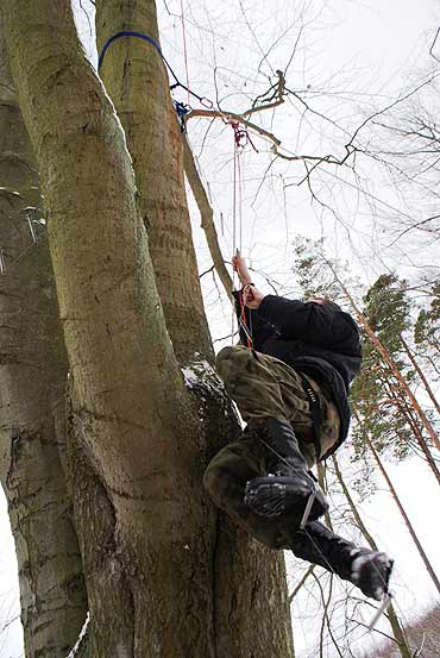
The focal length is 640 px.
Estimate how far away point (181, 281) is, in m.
2.59
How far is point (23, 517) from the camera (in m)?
2.44
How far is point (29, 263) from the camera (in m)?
2.79
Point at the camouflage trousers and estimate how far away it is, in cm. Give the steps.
Location: (249, 455)
Edges: (251, 533), (272, 357)
Size in the image = √((272 − 251)² + (533 − 357)²) = 177 px
Actual size ≈ 63.4 cm
Distance from the camera = focal length × actual size ÷ size in the image = 640 × 63.4 ÷ 177 = 229.2 cm
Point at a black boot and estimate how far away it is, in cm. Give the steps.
Location: (284, 478)
Edges: (270, 418), (295, 524)
Size in the image = √((295 − 270)² + (524 − 418)²) = 109 px
Actual size ≈ 32.3 cm
Distance from the camera = focal length × actual size ÷ size in the image = 640 × 32.3 ÷ 109 = 189.7 cm
